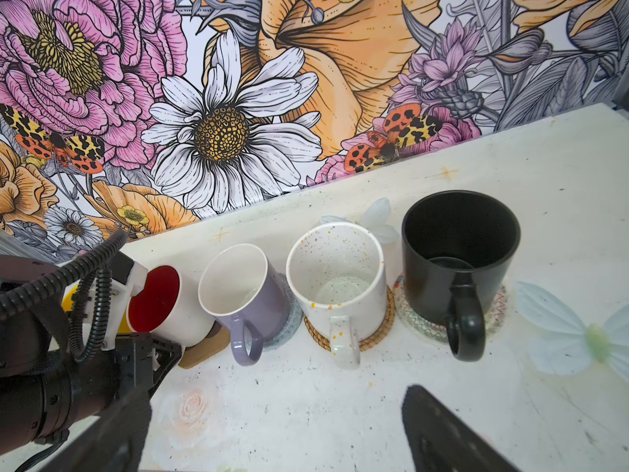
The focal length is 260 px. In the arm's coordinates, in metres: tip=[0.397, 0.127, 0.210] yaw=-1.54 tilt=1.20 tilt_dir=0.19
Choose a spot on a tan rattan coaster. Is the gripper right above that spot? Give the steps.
Tan rattan coaster: at (369, 342)
Spot straight below the gripper: (358, 454)
Gap right in the picture ≈ 0.031 m
Gap up in the picture ≈ 0.090 m
Picture right, in the arm's axes = (cos(yaw), sin(yaw)) = (cos(-1.54), sin(-1.54)) = (0.031, -1.000)
Picture up, in the arm's axes = (-sin(yaw), cos(yaw)) = (1.000, 0.031)
Move = gap right · picture right + gap up · picture up = 0.031 · (0.031, -1.000) + 0.090 · (1.000, 0.031) = (0.091, -0.028) m
Goal = tip + move = (0.397, 0.127) + (0.091, -0.028) = (0.488, 0.099) m
Length of the move = √(0.091² + (-0.028)²) = 0.095 m
Lined up (within 0.02 m)? 0.095 ≥ 0.02, so no
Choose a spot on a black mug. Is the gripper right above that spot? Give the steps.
Black mug: at (461, 231)
Spot straight below the gripper: (358, 454)
Gap right in the picture ≈ 0.138 m
Gap up in the picture ≈ 0.151 m
Picture right, in the arm's axes = (cos(yaw), sin(yaw)) = (cos(-1.54), sin(-1.54)) = (0.031, -1.000)
Picture up, in the arm's axes = (-sin(yaw), cos(yaw)) = (1.000, 0.031)
Move = gap right · picture right + gap up · picture up = 0.138 · (0.031, -1.000) + 0.151 · (1.000, 0.031) = (0.155, -0.133) m
Goal = tip + move = (0.397, 0.127) + (0.155, -0.133) = (0.552, -0.006) m
Length of the move = √(0.155² + (-0.133)²) = 0.204 m
Lined up (within 0.02 m)? 0.204 ≥ 0.02, so no
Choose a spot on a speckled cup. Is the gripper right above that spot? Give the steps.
Speckled cup: at (335, 262)
Spot straight below the gripper: (358, 454)
Gap right in the picture ≈ 0.015 m (measured in the arm's xy plane; from this camera angle, the point appears left of the landing spot)
Gap up in the picture ≈ 0.168 m
Picture right, in the arm's axes = (cos(yaw), sin(yaw)) = (cos(-1.54), sin(-1.54)) = (0.031, -1.000)
Picture up, in the arm's axes = (-sin(yaw), cos(yaw)) = (1.000, 0.031)
Move = gap right · picture right + gap up · picture up = 0.015 · (0.031, -1.000) + 0.168 · (1.000, 0.031) = (0.168, -0.010) m
Goal = tip + move = (0.397, 0.127) + (0.168, -0.010) = (0.565, 0.117) m
Length of the move = √(0.168² + (-0.010)²) = 0.168 m
Lined up (within 0.02 m)? 0.168 ≥ 0.02, so no
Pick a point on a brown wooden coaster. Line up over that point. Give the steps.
Brown wooden coaster: at (214, 342)
Spot straight below the gripper: (358, 454)
Gap right in the picture ≈ -0.165 m
Gap up in the picture ≈ 0.121 m
Picture right, in the arm's axes = (cos(yaw), sin(yaw)) = (cos(-1.54), sin(-1.54)) = (0.031, -1.000)
Picture up, in the arm's axes = (-sin(yaw), cos(yaw)) = (1.000, 0.031)
Move = gap right · picture right + gap up · picture up = -0.165 · (0.031, -1.000) + 0.121 · (1.000, 0.031) = (0.116, 0.169) m
Goal = tip + move = (0.397, 0.127) + (0.116, 0.169) = (0.513, 0.296) m
Length of the move = √(0.116² + 0.169²) = 0.205 m
Already lined up (within 0.02 m)? 0.205 ≥ 0.02, so no
